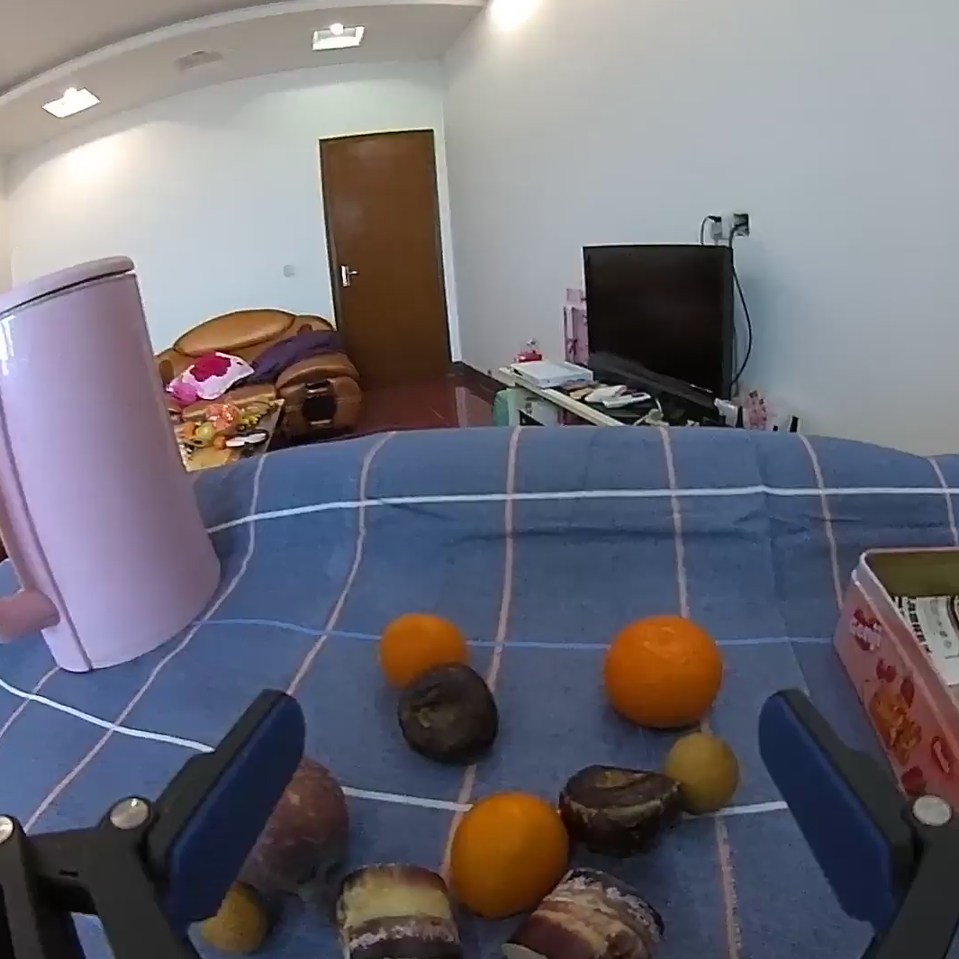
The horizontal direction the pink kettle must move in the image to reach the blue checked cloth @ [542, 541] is right.
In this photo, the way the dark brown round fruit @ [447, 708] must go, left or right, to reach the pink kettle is left.
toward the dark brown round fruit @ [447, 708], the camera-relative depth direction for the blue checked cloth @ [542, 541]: closer
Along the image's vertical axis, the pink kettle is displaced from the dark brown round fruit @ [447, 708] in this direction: up.
